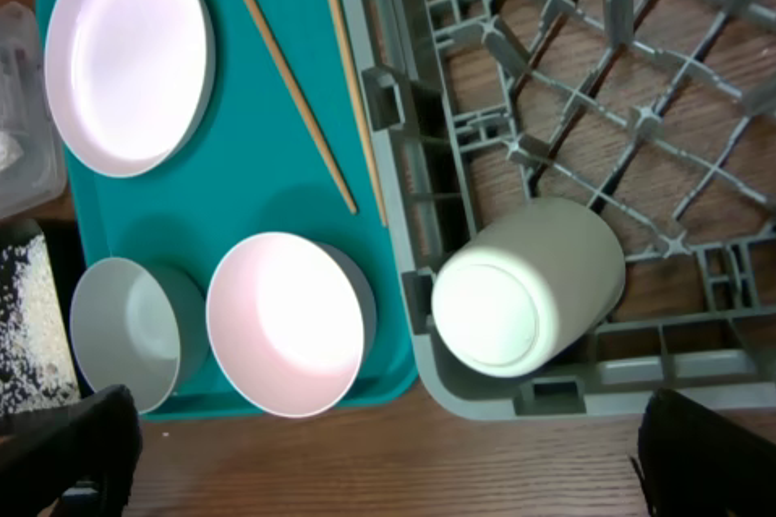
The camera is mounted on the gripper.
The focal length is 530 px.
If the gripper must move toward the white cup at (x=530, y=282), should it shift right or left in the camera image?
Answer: Right
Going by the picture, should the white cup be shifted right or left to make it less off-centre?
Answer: Left
